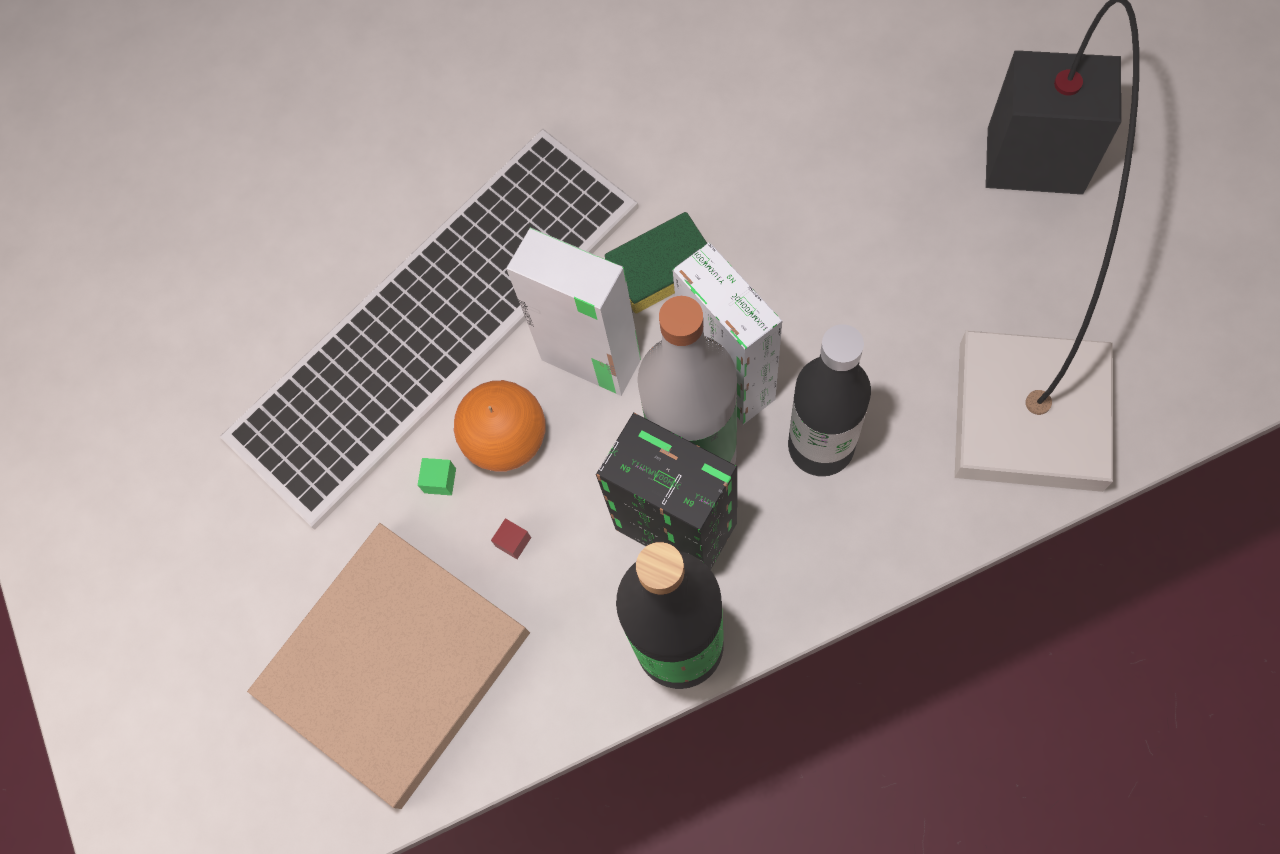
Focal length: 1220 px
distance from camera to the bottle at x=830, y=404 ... 94.3 centimetres
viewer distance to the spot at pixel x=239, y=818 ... 102.9 centimetres
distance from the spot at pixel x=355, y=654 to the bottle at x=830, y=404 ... 45.4 centimetres
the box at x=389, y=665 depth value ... 103.5 centimetres
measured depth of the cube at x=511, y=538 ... 106.9 centimetres
